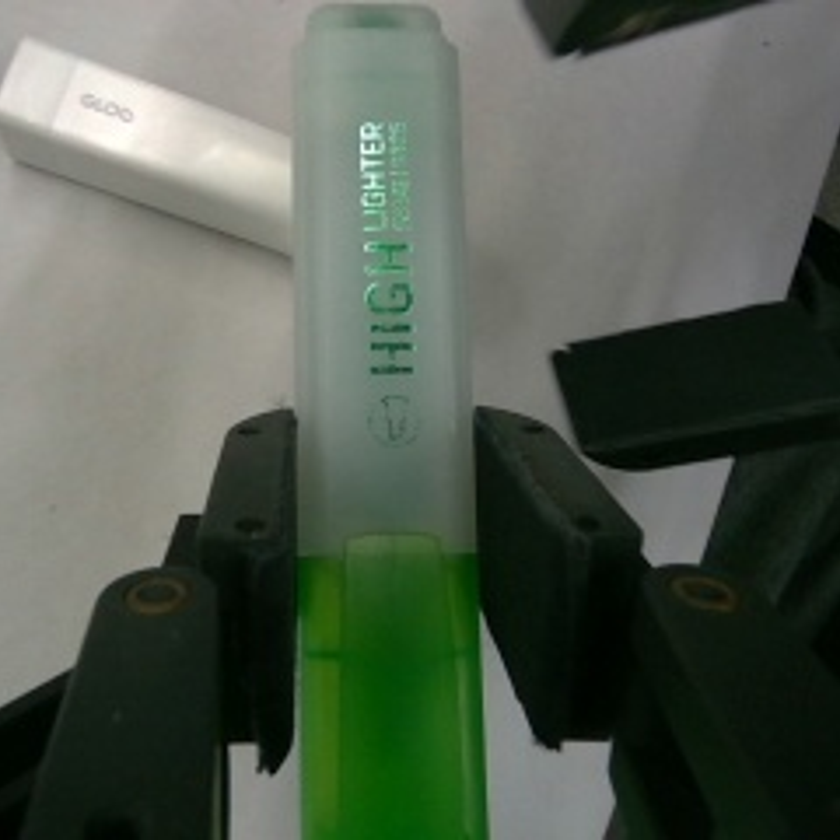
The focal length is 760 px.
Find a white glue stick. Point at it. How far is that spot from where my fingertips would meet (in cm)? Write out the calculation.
Where the fingertips would meet: pixel (386, 471), depth ~ 11.4 cm
White glue stick: pixel (145, 148), depth ~ 15.1 cm
Ahead = object depth - fingertip depth = 15.1 - 11.4 = 3.7 cm
Right of the fingertips ~ -4.5 cm
Down from the fingertips ~ -6.2 cm
Distance = sqrt(ahead**2 + right**2 + down**2) = sqrt(3.7**2 + (-4.5)**2 + (-6.2)**2) = 8.5 cm
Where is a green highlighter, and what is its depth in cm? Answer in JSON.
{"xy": [379, 295], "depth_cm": 8.6}
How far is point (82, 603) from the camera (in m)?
0.16
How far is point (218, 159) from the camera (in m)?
0.15
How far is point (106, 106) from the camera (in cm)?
15.1
